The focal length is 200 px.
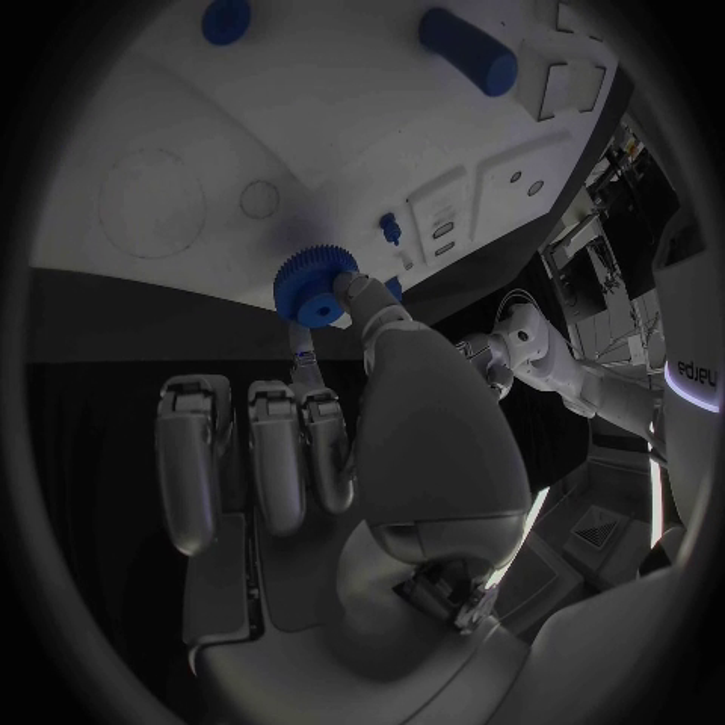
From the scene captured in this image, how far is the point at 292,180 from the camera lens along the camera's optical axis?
95 mm

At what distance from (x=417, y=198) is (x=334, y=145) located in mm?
84

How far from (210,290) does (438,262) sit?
26.0 cm

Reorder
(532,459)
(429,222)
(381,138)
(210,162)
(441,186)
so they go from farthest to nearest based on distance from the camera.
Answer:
(532,459) → (429,222) → (441,186) → (381,138) → (210,162)

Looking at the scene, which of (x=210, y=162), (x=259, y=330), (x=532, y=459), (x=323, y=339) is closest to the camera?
(x=210, y=162)

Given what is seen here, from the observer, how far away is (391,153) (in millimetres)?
98

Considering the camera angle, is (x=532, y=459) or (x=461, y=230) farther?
(x=532, y=459)

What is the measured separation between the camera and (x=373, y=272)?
0.225m

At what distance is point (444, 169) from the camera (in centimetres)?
11.8

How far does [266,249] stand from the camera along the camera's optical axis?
5.22 inches

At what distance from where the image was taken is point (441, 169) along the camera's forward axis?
118mm

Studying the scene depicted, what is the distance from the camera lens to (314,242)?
148 millimetres

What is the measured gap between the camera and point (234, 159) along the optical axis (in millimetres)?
68

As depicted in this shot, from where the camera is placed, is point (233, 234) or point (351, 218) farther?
point (351, 218)

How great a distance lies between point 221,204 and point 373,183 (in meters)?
0.095

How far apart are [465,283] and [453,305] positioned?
0.147m

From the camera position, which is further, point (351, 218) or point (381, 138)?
point (351, 218)

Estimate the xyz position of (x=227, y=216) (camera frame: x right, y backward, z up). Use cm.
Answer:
(-7.5, -9.4, 6.7)

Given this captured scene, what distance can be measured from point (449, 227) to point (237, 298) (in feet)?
0.690

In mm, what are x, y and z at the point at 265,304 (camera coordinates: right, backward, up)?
(-93, -194, 46)

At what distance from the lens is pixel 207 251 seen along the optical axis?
10.6 centimetres

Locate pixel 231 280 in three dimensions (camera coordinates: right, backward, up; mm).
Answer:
(-100, -142, 52)

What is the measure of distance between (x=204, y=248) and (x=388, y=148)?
0.124 m
